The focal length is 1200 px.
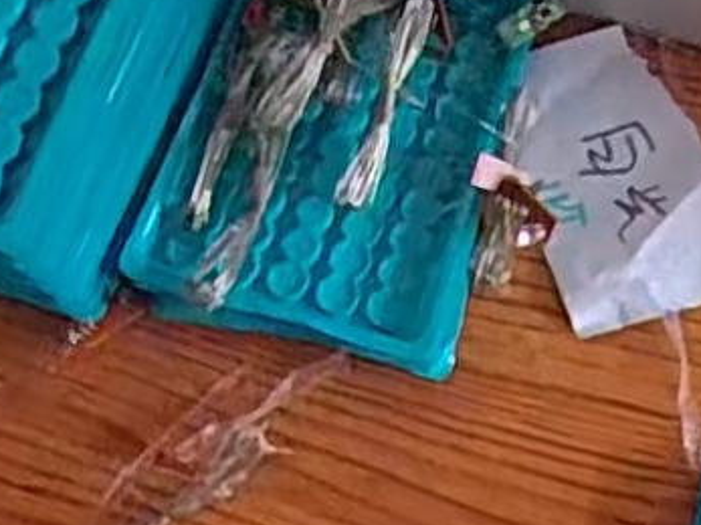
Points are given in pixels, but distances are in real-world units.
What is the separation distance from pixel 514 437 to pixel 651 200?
0.280 ft

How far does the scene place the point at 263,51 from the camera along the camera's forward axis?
0.366m

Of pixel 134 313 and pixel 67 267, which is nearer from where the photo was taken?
pixel 67 267

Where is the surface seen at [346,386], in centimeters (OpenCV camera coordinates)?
(-0.1, 3.7, 36.4)

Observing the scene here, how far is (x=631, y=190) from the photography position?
373 mm

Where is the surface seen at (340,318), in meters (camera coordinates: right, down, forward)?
(-0.003, 0.016, 0.349)

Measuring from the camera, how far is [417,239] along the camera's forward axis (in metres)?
0.356

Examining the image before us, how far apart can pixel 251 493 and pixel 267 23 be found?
142mm

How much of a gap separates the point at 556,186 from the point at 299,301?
0.298ft

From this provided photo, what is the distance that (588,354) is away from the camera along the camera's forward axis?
14.17 inches

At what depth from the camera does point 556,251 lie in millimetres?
367

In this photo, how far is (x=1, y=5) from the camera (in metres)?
0.310

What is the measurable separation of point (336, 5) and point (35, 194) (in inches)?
4.16

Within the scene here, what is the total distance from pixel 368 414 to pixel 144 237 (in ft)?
0.278

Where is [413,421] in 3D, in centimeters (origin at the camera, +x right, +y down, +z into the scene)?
(1.9, 4.7, 35.9)

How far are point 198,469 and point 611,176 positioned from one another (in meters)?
0.155

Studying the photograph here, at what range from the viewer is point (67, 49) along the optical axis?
0.305 meters

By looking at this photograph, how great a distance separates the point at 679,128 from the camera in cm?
37.8

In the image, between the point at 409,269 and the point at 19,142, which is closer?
the point at 19,142

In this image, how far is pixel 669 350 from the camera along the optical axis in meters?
0.355

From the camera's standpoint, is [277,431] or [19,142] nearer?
[19,142]
